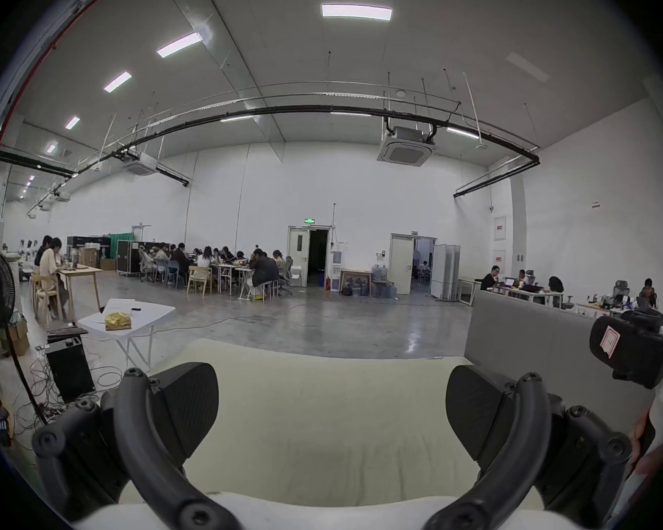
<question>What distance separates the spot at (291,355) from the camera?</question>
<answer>4.4 feet</answer>
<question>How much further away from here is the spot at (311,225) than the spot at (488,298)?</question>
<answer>20.2 feet</answer>
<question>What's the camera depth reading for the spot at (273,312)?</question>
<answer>13.4 feet</answer>
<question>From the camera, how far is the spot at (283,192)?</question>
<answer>23.9 feet</answer>
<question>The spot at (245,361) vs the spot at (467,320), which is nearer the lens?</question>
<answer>the spot at (245,361)</answer>
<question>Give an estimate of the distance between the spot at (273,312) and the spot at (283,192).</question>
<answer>15.7 feet</answer>
